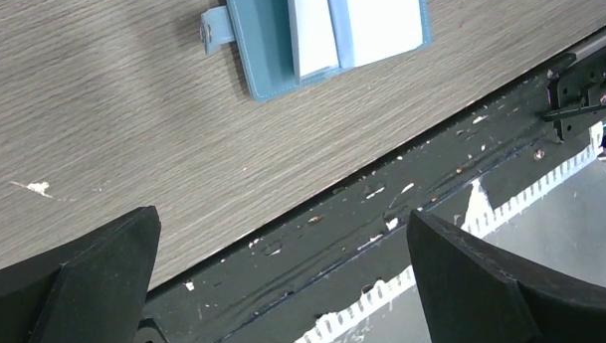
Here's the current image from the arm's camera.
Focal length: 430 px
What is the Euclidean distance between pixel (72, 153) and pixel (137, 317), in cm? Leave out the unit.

16

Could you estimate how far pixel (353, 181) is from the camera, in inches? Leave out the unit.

14

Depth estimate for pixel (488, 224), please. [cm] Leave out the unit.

43

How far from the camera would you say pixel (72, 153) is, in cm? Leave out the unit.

25

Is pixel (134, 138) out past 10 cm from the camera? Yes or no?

Yes.

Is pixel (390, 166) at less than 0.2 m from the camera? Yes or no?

No.

